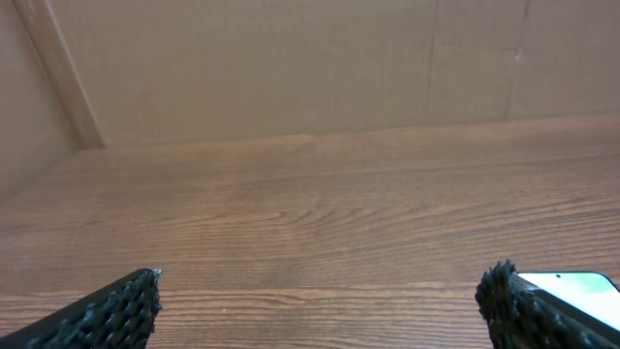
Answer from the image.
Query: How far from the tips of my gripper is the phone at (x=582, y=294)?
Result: approx. 28.5 cm
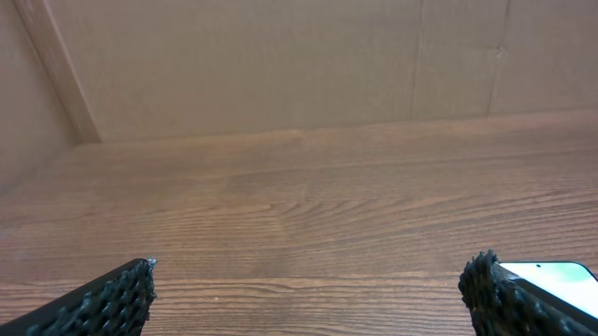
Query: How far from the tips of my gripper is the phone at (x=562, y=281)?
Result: approx. 28.5 cm
